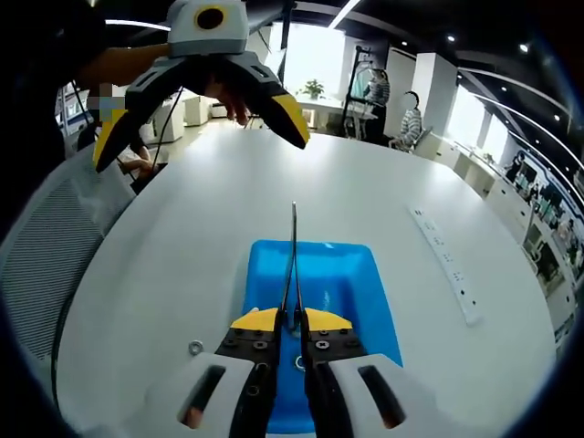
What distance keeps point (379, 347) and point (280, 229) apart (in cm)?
19.9

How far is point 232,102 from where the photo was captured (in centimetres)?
17.9

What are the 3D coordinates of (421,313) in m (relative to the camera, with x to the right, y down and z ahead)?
(0.161, 0.114, 0.185)

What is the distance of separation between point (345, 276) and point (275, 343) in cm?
15.7

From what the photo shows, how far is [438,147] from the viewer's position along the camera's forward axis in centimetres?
261.5

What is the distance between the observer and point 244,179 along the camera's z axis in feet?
1.23

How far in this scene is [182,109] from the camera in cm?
262.9

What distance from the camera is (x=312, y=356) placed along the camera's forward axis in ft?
0.20

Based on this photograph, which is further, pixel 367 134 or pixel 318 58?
pixel 318 58

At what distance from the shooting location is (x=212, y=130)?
2.145 feet

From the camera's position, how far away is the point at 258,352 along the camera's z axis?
63mm

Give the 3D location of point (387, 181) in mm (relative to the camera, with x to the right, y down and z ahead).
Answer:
(243, -109, 449)

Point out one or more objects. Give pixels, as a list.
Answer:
- metal tweezers (293, 246)

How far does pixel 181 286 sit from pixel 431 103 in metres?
4.44

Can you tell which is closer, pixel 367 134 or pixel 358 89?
pixel 358 89

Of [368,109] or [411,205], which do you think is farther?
[368,109]

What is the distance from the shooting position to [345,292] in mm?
203

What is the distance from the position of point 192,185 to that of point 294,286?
11.22 inches
